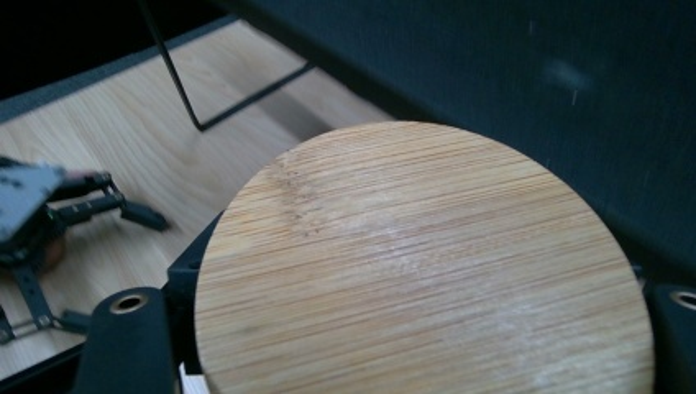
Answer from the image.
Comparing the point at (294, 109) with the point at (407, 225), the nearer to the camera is the point at (407, 225).
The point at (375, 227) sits 7.0 centimeters from the camera.
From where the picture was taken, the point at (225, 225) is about 7.0 centimeters away.
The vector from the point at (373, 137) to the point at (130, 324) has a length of 6.1 centimeters.
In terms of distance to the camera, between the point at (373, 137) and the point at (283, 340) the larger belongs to the point at (373, 137).
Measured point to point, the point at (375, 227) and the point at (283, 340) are 2.6 centimeters apart.
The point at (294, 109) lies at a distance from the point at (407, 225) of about 42.5 centimeters.
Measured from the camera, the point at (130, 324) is 6.3 centimeters away.
